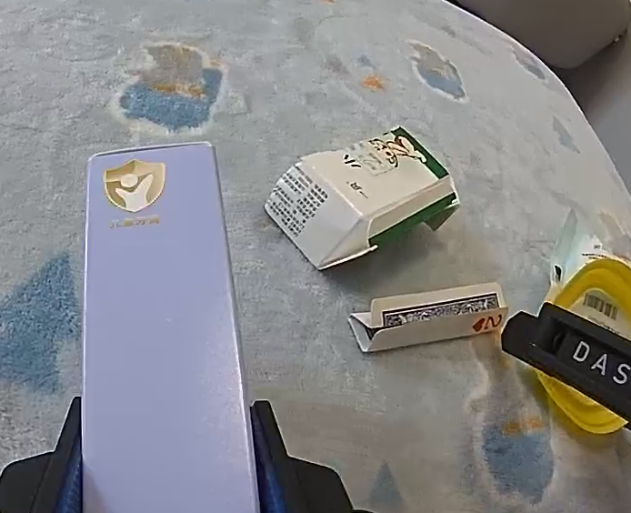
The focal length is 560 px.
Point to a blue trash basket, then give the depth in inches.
The camera can't see the blue trash basket from here.

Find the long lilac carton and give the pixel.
(167, 400)

